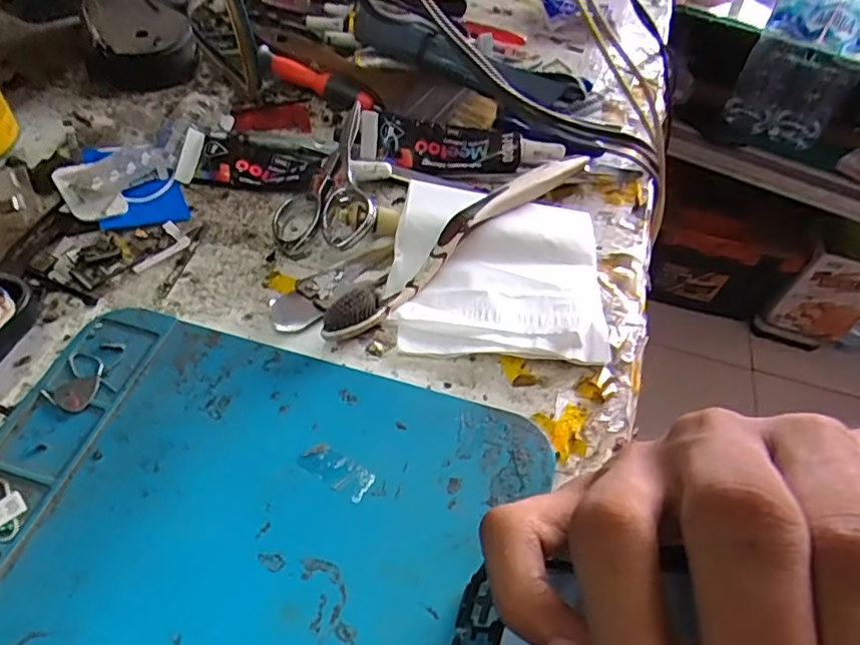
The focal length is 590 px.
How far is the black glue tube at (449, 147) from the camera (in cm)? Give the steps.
Opposite edges: (360, 123), (562, 157)
Actual span parallel to the image plane ~ 11.0 cm
Span in pixels = sqrt((562 - 360)**2 + (157 - 123)**2) = 205 px
Distance = focal length * actual span / span in pixels = 590 * 11.0 / 205 = 31.7 cm
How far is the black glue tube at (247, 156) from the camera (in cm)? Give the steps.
Opposite edges: (180, 152), (314, 173)
Actual span parallel to the image plane ~ 7.2 cm
Span in pixels = sqrt((314 - 180)**2 + (173 - 152)**2) = 136 px
Distance = focal length * actual span / span in pixels = 590 * 7.2 / 136 = 31.2 cm
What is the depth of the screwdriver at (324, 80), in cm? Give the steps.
Opposite edges: (257, 55), (374, 107)
Actual span parallel to the image plane ~ 7.8 cm
Span in pixels = sqrt((374 - 257)**2 + (107 - 55)**2) = 128 px
Distance = focal length * actual span / span in pixels = 590 * 7.8 / 128 = 36.0 cm
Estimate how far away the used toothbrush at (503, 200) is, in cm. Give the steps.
Opposite edges: (323, 337), (577, 156)
Actual span parallel to the image plane ~ 14.8 cm
Span in pixels = sqrt((577 - 323)**2 + (337 - 156)**2) = 312 px
Distance = focal length * actual span / span in pixels = 590 * 14.8 / 312 = 28.0 cm
